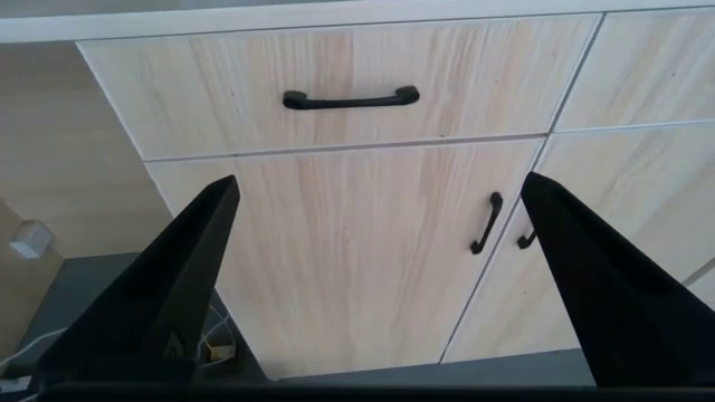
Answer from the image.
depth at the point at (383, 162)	435 mm
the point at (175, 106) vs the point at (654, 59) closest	the point at (175, 106)
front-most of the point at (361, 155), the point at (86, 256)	the point at (361, 155)
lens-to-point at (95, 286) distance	1186 mm
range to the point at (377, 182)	460 mm
